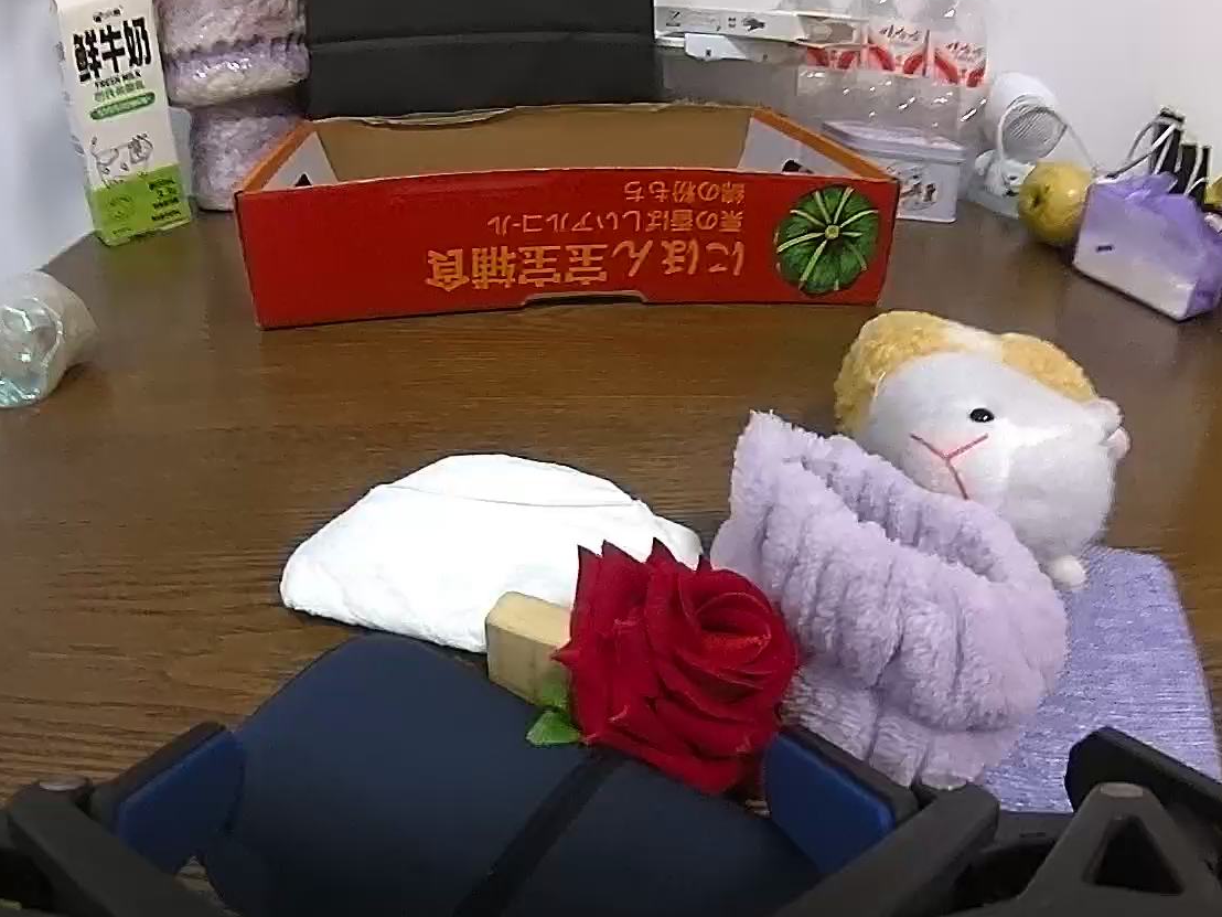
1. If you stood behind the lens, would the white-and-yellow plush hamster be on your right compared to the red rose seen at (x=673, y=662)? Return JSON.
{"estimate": "yes"}
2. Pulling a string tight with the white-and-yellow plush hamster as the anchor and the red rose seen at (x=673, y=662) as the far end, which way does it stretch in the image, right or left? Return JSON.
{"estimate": "left"}
